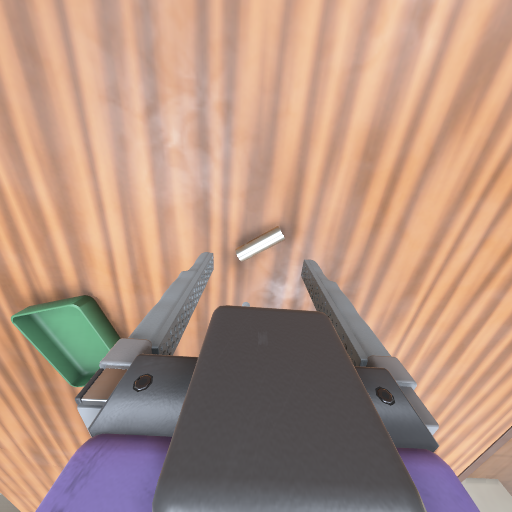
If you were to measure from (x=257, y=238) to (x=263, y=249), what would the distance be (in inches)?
0.49

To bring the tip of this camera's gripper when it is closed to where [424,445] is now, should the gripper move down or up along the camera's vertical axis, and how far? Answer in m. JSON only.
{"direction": "down", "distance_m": 0.036}

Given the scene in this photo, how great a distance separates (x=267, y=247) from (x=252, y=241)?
1.6cm

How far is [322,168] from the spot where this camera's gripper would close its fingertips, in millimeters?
106

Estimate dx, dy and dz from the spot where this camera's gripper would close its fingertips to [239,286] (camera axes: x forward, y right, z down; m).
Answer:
(0.050, -0.022, 0.029)

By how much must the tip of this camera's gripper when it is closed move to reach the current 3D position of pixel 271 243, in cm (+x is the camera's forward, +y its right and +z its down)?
(1.3, 1.3, -2.0)

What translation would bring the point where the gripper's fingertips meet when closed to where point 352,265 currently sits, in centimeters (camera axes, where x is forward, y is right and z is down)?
(3.9, 10.7, 0.3)

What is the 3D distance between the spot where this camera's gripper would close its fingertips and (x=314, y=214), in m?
0.077

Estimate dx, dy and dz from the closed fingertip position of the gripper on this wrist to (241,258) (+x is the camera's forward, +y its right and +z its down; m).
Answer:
(0.019, -0.017, -0.005)

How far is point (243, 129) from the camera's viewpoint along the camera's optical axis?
0.158m

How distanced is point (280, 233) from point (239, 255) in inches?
1.83

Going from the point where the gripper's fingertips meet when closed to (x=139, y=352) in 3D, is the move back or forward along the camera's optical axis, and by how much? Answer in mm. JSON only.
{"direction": "back", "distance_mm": 102}

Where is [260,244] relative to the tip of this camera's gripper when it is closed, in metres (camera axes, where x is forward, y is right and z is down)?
(0.014, 0.002, -0.019)

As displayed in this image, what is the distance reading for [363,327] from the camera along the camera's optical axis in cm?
9.0

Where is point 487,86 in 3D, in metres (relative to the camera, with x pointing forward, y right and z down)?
(0.146, 0.184, -0.135)

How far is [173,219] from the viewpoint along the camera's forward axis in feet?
0.618

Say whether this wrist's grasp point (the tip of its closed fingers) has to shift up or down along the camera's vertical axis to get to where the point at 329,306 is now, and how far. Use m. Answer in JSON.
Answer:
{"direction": "down", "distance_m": 0.022}

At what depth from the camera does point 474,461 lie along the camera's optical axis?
375 mm

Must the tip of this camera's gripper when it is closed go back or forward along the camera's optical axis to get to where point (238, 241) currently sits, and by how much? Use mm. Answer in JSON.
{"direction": "forward", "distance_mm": 29}

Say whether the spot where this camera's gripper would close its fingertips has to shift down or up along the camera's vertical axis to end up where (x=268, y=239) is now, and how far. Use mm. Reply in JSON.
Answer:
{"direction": "up", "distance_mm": 24}
